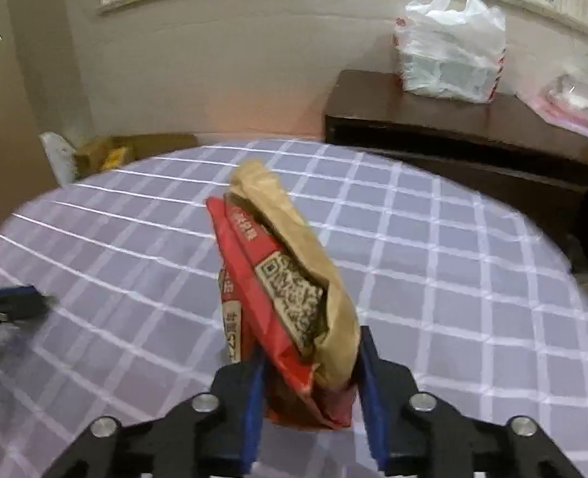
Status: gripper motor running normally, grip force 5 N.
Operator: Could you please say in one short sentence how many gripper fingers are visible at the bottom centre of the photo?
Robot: There are two gripper fingers visible.
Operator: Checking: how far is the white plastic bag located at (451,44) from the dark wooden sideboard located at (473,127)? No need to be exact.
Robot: approx. 213 millimetres
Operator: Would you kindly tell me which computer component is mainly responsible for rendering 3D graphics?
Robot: The graphics processing unit (GPU)
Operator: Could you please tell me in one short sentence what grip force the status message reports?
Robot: The reported grip force is 5 N.
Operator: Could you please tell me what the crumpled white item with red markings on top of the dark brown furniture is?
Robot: A plastic bag
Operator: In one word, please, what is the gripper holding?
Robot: Packet
